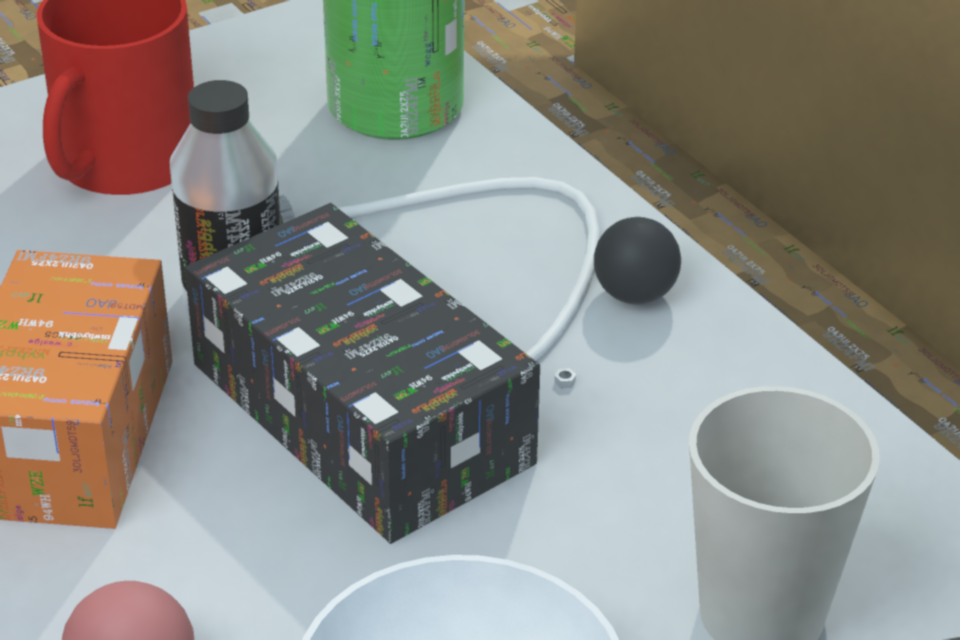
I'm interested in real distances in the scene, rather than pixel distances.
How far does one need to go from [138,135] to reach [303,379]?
26.0cm

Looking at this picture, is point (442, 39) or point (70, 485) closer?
point (70, 485)

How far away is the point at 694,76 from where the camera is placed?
7.854 ft

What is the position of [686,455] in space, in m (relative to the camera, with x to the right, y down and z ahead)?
(0.102, 0.067, 1.030)

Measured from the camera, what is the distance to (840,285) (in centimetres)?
226.9

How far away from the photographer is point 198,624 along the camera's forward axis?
939 mm

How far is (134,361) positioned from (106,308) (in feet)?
0.10

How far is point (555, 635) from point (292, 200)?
0.39m

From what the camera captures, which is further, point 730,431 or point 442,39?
point 442,39

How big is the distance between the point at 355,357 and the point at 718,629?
0.695 ft

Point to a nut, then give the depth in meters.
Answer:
(567, 375), 1.074 meters

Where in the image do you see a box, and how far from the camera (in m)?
[364,369], 0.979 m

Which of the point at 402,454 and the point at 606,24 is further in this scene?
the point at 606,24

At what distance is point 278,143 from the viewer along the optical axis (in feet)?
4.08

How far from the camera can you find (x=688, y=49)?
2.39 m

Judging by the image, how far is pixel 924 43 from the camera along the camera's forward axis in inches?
80.05

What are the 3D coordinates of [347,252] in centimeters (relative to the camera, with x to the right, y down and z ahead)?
(-6.7, -3.4, 105.1)

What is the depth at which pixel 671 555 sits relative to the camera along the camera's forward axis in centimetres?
97.6

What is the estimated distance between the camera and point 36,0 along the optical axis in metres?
2.73
